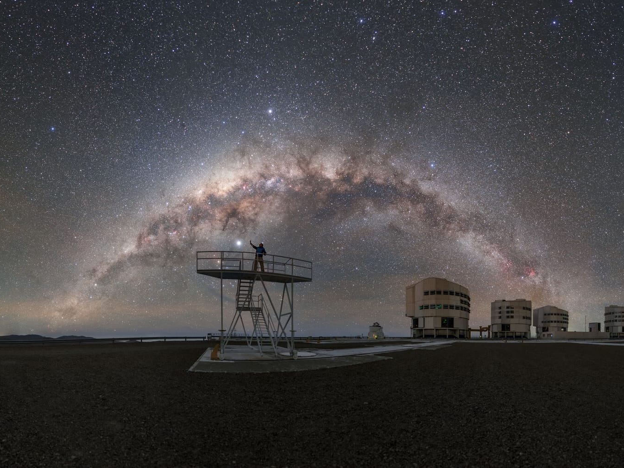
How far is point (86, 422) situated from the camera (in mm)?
7842

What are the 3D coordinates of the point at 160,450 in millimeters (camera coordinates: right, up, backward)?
(-2265, -3288, -6193)

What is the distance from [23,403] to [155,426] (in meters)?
4.31

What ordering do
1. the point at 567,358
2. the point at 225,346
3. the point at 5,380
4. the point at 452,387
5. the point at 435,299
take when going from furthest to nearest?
the point at 435,299
the point at 225,346
the point at 567,358
the point at 5,380
the point at 452,387

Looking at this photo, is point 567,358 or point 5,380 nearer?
point 5,380

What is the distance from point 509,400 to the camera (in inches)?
366

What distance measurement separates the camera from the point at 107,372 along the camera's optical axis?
50.5ft

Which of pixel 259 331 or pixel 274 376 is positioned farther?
pixel 259 331

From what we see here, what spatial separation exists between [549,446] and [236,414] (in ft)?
19.0

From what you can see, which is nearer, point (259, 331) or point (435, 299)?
point (259, 331)

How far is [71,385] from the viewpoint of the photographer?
12308 millimetres

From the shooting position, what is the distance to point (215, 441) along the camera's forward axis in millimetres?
6527

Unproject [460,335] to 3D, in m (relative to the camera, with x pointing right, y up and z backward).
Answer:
(27.30, -18.96, -71.40)

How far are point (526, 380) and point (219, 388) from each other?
9743 millimetres

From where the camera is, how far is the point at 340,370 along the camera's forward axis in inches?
632

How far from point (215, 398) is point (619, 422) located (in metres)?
8.73

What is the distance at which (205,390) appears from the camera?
1114 cm

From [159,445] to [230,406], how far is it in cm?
285

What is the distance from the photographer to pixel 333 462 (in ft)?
18.0

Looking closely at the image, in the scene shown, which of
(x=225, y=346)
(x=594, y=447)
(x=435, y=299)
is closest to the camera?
(x=594, y=447)

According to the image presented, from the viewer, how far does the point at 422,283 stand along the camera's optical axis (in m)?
72.2

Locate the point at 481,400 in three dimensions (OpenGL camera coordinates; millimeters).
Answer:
(4115, -4067, -9378)

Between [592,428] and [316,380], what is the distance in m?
8.19
